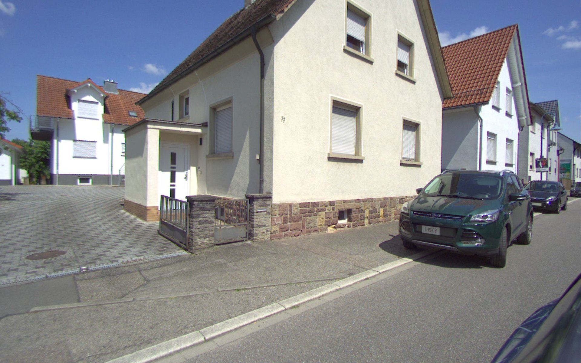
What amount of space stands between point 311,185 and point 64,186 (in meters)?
20.0

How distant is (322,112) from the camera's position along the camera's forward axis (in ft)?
24.5

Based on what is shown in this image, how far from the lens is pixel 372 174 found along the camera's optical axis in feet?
29.2

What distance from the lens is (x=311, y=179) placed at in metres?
7.29

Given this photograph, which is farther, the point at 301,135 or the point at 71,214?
the point at 71,214

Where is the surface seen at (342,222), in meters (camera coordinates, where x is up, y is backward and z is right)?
(-1.17, -8.12, 1.50)

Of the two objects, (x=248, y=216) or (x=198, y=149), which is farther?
(x=198, y=149)

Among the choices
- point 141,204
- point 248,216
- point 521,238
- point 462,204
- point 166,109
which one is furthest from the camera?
point 166,109

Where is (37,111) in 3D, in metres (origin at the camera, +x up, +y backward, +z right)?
(4.25, -19.95, -16.54)

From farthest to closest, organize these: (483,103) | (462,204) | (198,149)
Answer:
(483,103), (198,149), (462,204)

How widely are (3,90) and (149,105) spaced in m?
4.70

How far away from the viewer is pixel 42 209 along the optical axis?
987 centimetres

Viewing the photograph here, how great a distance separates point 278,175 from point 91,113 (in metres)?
21.9

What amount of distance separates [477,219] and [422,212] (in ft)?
2.86

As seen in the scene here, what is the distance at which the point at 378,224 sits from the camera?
29.3 ft

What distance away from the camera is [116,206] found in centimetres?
1093

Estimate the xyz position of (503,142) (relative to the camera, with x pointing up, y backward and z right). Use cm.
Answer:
(197, -1700, 1224)

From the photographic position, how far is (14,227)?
7.04 m

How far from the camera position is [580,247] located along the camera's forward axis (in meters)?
6.58

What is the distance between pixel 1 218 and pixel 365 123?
33.9ft

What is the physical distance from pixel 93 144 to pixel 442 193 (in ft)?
79.5

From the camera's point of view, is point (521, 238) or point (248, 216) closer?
point (248, 216)

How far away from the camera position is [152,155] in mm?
8040
